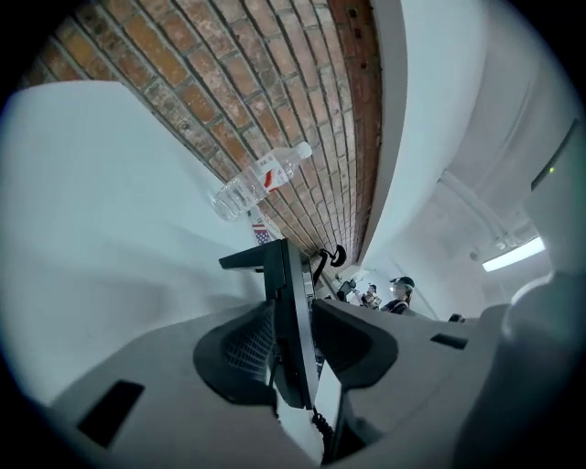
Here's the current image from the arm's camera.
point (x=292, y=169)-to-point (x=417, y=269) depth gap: 207.5 centimeters
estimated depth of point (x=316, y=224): 87.8 centimeters
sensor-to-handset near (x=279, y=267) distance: 14.0 centimeters
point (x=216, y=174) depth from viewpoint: 37.3 centimeters
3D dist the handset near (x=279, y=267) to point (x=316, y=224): 76.0 centimeters
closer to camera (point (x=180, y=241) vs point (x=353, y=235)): point (x=180, y=241)
